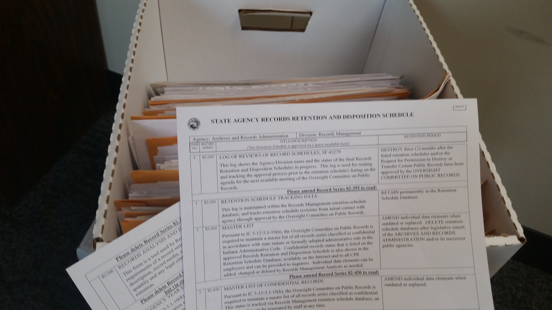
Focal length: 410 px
The span of the box handle cutout at pixel 274,20 along its longest direction is 0.085 m.
